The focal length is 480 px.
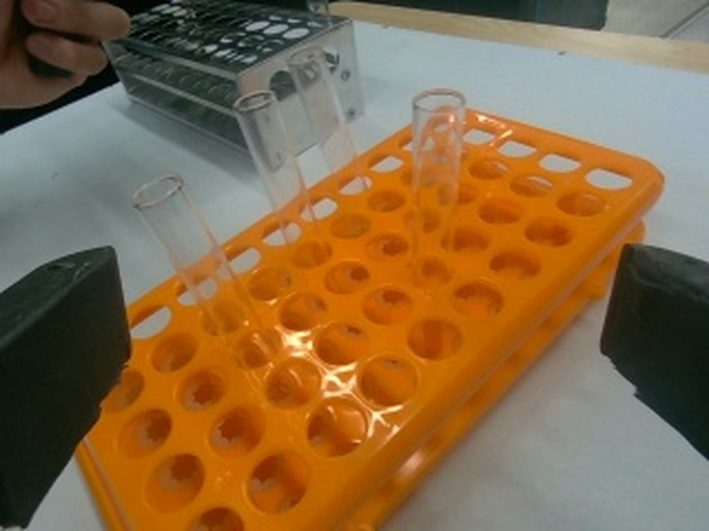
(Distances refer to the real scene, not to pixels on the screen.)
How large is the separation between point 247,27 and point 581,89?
25.4cm

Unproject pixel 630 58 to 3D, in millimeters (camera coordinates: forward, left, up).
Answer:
(427, -239, 180)

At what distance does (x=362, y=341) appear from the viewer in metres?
0.171

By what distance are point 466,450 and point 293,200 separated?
0.377 feet

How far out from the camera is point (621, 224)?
0.632 feet

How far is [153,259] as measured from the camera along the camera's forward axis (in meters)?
0.296

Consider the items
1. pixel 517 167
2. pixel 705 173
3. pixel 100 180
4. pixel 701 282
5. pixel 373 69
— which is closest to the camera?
pixel 701 282

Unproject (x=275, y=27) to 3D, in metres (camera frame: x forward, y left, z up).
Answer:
(0.349, 0.058, 0.175)

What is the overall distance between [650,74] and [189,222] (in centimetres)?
37.0

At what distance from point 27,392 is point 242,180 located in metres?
0.300

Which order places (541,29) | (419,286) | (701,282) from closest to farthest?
1. (701,282)
2. (419,286)
3. (541,29)

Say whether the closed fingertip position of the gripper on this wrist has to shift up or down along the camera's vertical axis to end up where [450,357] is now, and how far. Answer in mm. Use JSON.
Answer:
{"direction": "down", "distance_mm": 23}

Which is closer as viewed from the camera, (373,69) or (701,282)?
(701,282)

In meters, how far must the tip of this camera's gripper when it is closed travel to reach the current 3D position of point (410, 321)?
0.061

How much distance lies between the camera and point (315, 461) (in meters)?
0.139

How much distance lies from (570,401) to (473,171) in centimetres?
11.0

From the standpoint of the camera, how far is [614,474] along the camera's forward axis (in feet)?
0.561

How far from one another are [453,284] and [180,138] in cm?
31.9

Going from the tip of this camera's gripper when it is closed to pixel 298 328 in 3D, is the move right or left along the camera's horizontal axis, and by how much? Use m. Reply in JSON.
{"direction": "left", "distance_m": 0.024}

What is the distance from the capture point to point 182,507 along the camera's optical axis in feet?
0.442

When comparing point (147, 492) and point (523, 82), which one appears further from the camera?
point (523, 82)

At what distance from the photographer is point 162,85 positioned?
1.311ft

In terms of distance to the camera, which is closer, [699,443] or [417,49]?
[699,443]

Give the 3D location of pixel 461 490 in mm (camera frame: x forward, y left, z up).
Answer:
(174, -38, -81)

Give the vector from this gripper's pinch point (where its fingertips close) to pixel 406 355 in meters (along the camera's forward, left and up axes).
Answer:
(0.047, -0.014, -0.023)

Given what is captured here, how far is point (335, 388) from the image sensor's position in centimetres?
15.6

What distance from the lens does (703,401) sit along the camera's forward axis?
0.236 feet
